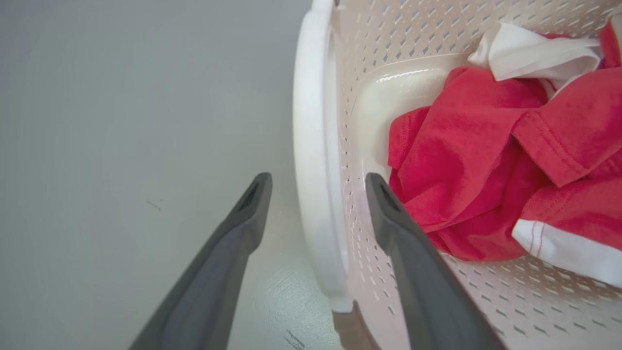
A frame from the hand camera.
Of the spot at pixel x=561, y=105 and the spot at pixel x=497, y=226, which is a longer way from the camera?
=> spot at pixel x=497, y=226
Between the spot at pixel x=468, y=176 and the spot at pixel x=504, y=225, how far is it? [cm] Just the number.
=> 4.3
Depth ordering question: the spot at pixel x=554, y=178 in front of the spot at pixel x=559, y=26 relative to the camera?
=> Yes.
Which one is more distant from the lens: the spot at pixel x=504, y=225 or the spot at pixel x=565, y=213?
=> spot at pixel x=504, y=225
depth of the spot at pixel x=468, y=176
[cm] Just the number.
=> 14.0
